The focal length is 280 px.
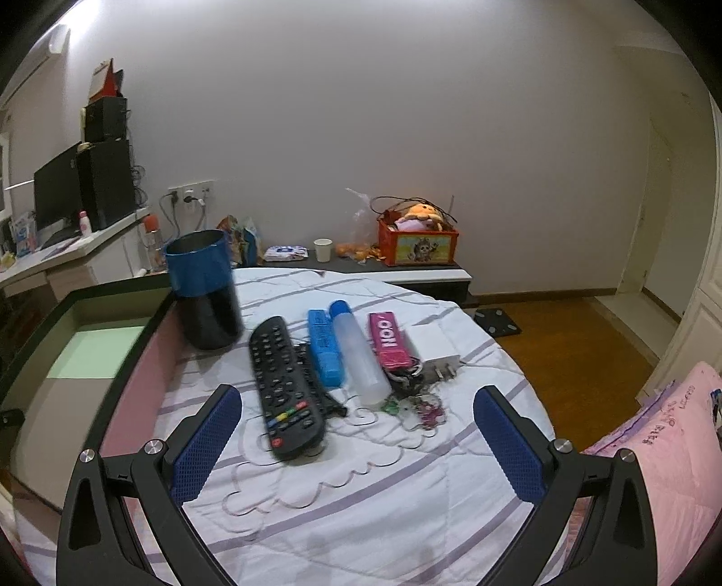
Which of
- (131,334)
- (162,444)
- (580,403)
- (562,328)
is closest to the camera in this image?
(162,444)

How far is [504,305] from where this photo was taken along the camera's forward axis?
172.7 cm

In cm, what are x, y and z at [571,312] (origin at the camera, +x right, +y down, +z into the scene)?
(170.3, 2.5, 171.1)

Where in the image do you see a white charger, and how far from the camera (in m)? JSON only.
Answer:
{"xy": [440, 356], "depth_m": 0.238}

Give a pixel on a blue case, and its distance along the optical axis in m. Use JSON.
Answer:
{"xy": [325, 347], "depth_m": 0.255}

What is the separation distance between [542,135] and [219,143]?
174.4 centimetres

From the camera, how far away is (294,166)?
3.613 feet

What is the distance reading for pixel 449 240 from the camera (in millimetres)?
1171

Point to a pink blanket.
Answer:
(654, 451)

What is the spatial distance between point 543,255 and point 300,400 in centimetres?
196.9

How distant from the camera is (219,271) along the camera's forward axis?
0.759ft

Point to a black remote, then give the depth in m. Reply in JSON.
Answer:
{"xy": [284, 388], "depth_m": 0.205}

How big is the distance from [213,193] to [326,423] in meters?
1.262

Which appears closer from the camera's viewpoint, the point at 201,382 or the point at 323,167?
the point at 201,382

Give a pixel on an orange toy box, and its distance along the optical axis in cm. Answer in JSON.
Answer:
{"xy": [418, 246], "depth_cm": 116.7}

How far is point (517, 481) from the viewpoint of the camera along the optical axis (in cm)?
6.4

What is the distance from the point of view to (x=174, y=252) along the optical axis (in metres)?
0.228

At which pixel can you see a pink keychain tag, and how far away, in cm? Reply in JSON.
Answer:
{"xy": [391, 343], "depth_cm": 25.4}

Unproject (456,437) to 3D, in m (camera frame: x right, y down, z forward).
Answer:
(0.076, 0.097, 0.184)

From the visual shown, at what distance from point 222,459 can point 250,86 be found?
1.327 meters

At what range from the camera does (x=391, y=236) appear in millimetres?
1146

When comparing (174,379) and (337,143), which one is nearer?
(174,379)

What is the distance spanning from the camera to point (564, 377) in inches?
45.33
